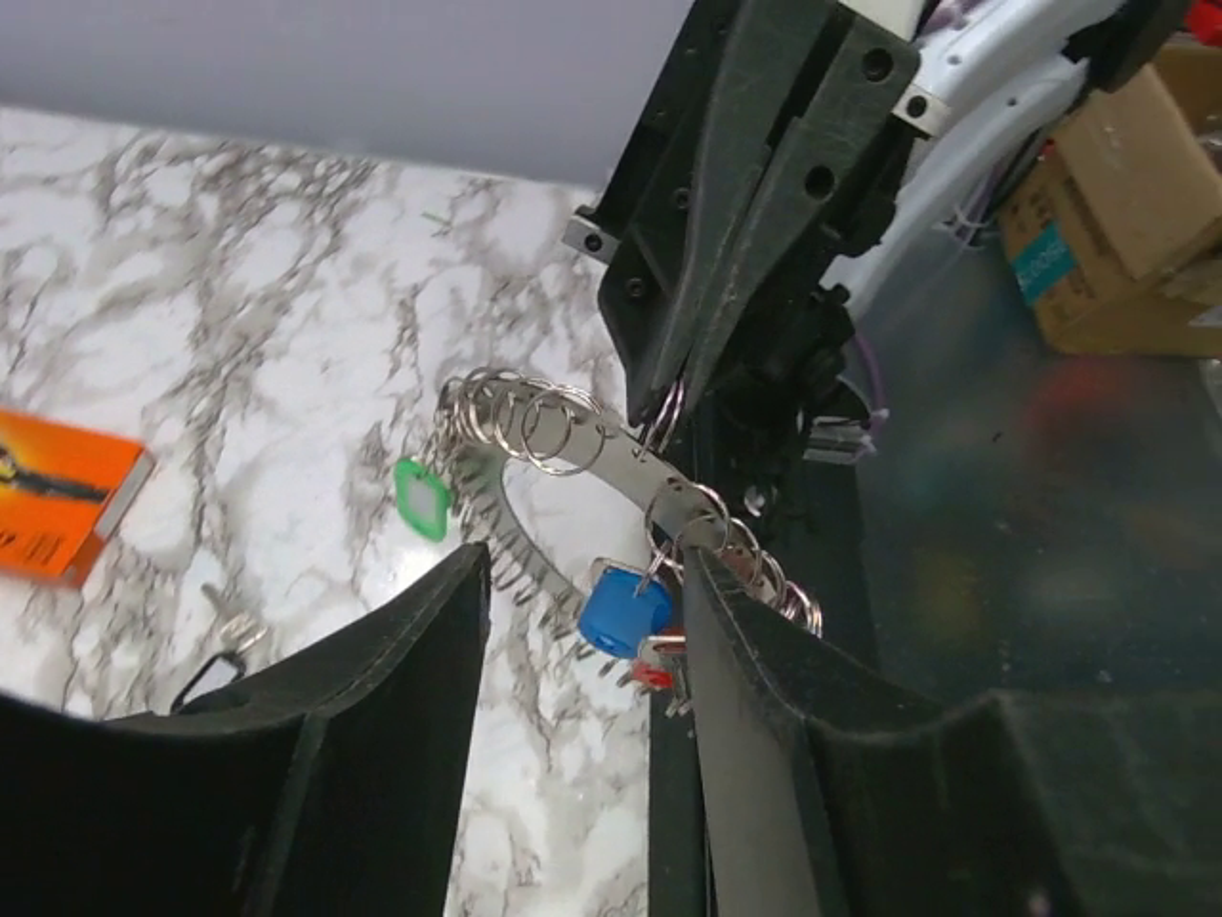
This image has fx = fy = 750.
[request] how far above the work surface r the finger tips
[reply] Approximately 34.1 cm
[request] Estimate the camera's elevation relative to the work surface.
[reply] Approximately 47.7 cm
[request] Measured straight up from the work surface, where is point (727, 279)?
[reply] Approximately 34.9 cm
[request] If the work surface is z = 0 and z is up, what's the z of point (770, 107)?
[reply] Approximately 37.0 cm
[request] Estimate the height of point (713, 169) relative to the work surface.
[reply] Approximately 36.1 cm
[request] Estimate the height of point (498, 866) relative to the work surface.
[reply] Approximately 0.0 cm
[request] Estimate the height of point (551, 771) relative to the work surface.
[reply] Approximately 0.0 cm
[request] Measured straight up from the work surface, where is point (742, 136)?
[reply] Approximately 36.5 cm
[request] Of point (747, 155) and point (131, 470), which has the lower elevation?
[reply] Point (131, 470)
